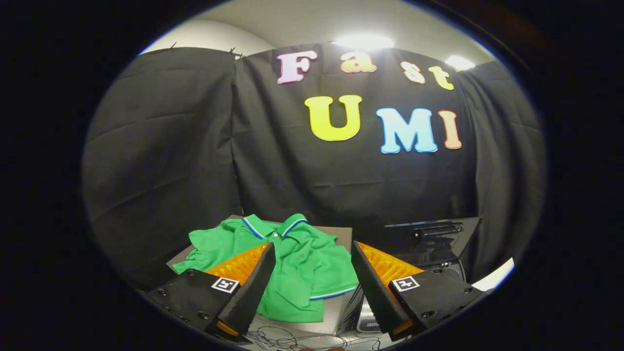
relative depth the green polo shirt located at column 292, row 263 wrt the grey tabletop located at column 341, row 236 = -9.9 cm.
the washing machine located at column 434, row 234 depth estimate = 32.9 cm.
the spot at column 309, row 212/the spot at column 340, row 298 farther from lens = The spot at column 309, row 212.
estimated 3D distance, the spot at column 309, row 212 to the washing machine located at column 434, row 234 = 73.7 cm.
